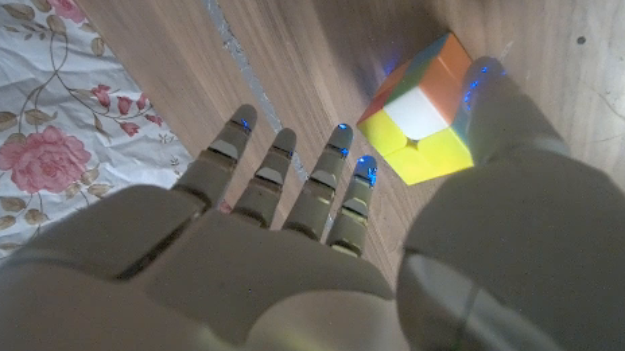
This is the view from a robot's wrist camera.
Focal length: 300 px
[INFO] further back: point (x=290, y=24) or the cube at (x=420, y=112): Point (x=290, y=24).
[INFO] point (x=76, y=32) depth from viewpoint: 15.4 inches.
[INFO] point (x=624, y=3) camera depth: 4.5 inches.
[INFO] camera distance point (x=204, y=125) minus point (x=407, y=179): 9.0 inches.
[INFO] direct distance point (x=76, y=32)–the cube at (x=420, y=112): 18.0 inches.
[INFO] camera-to-point (x=349, y=114) distance: 9.5 inches.
[INFO] point (x=443, y=171) distance to camera: 6.2 inches.
